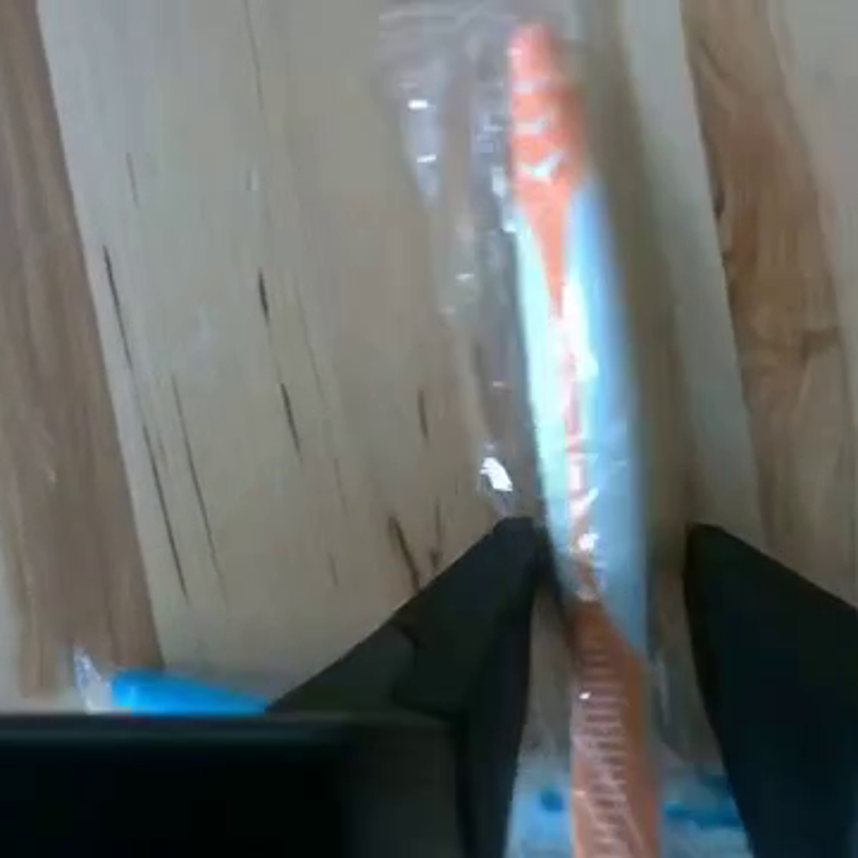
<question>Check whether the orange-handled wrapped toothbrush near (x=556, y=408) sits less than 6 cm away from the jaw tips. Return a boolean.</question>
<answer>True</answer>
